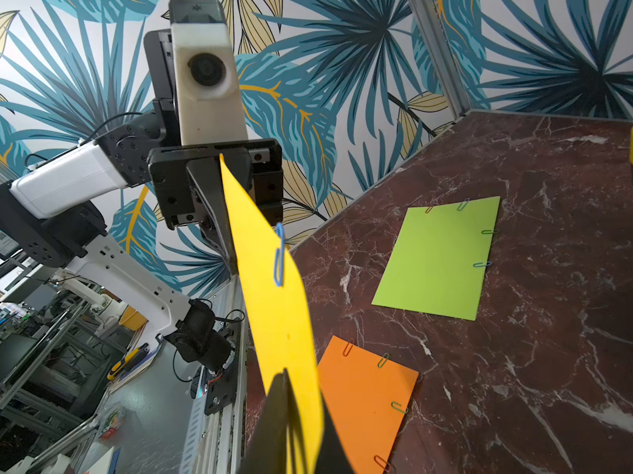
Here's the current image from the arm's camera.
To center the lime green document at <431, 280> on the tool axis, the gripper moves 207 millimeters right and 150 millimeters down.
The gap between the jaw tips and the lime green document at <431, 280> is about 370 millimeters.
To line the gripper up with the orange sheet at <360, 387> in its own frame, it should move 90 millimeters right and 244 millimeters down.
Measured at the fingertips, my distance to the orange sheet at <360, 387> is 311 millimeters.
